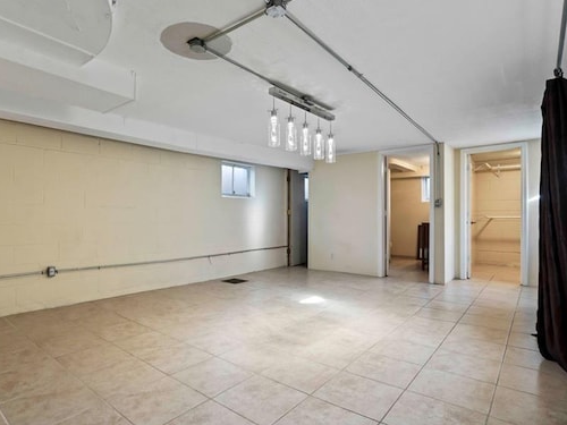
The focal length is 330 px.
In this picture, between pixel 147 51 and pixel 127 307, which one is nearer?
pixel 147 51

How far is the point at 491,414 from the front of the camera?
206 cm

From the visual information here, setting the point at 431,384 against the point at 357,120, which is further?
the point at 357,120

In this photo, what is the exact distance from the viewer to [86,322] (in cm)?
351

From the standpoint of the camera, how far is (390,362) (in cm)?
273

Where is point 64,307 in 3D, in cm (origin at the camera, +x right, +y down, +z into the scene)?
(-280, 122, 403)

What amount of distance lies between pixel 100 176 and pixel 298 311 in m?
3.30

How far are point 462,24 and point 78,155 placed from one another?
444 cm

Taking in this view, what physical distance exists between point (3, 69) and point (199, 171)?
142 inches

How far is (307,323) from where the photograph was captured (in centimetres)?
365

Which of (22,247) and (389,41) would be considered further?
(22,247)

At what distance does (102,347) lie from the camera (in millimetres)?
2858

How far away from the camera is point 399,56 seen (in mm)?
2661

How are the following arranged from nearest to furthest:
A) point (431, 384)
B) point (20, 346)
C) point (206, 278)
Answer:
1. point (431, 384)
2. point (20, 346)
3. point (206, 278)

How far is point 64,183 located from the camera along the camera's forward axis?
416 cm

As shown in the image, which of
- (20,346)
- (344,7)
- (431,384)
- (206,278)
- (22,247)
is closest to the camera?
(344,7)

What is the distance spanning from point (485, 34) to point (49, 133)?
466 cm

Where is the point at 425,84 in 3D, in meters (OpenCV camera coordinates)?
(1.33, -1.21, 3.25)

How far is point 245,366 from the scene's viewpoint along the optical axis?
2590 millimetres

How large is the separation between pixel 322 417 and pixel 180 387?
0.98m

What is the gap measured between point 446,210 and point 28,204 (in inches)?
248

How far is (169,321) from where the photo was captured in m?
3.62

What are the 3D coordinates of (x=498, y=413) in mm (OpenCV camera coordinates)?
(1277, 1202, 2075)
